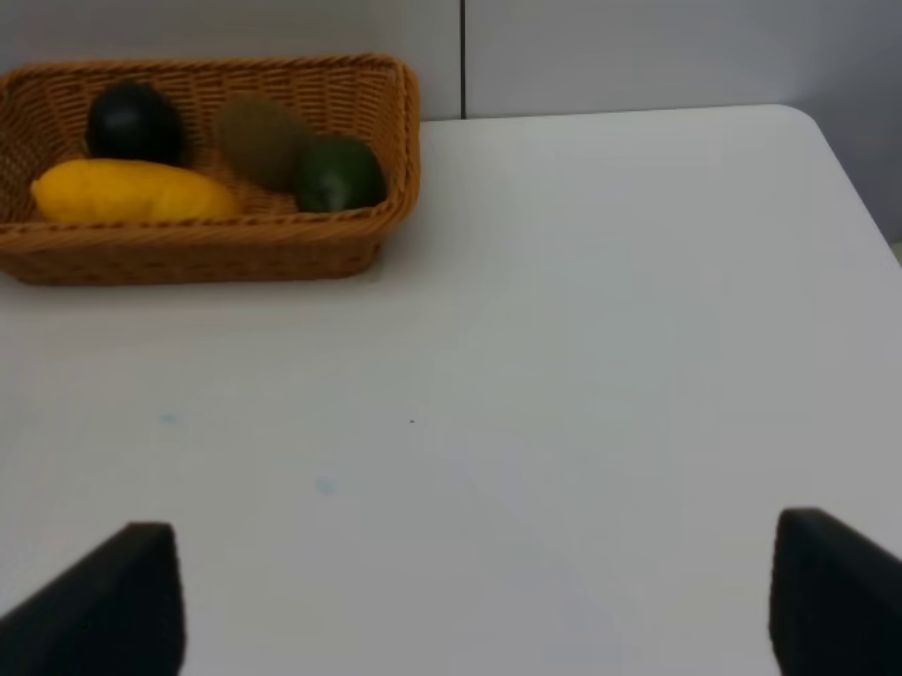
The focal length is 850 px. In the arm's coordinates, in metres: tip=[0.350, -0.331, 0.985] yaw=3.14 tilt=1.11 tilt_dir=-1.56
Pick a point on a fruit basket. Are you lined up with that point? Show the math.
Fruit basket: at (213, 240)
Going straight down, the gripper lands: below the image
Offset right in the image ≈ -0.136 m
Offset up in the image ≈ 0.287 m
Image right, in the arm's axes = (cos(yaw), sin(yaw)) = (cos(3.14), sin(3.14)) = (-1.000, 0.002)
Image up, in the arm's axes = (-sin(yaw), cos(yaw)) = (-0.002, -1.000)
Move = offset right × image right + offset up × image up = -0.136 × (-1.000, 0.002) + 0.287 × (-0.002, -1.000) = (0.135, -0.287) m
New position = tip + move = (0.350, -0.331) + (0.135, -0.287) = (0.485, -0.618) m
Length of the move = √(0.135² + (-0.287)²) = 0.317 m
Lined up (within 0.02 m)? 0.317 ≥ 0.02, so no
